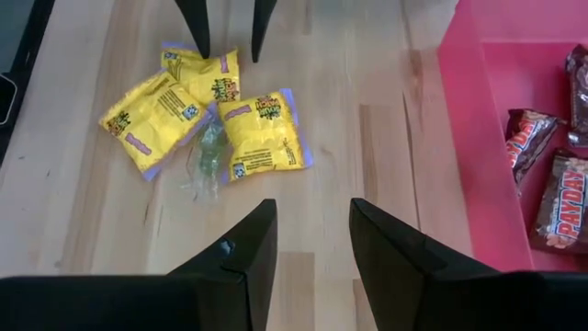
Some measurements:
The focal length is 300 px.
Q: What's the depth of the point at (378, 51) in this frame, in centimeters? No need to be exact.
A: about 30 cm
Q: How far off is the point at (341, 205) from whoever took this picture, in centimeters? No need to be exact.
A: about 26 cm
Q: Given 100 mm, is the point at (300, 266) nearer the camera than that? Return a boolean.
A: false
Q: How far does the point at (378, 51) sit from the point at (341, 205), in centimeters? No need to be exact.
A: about 16 cm
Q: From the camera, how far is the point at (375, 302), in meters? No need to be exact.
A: about 0.09 m
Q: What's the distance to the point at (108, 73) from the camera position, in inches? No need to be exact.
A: about 11 in
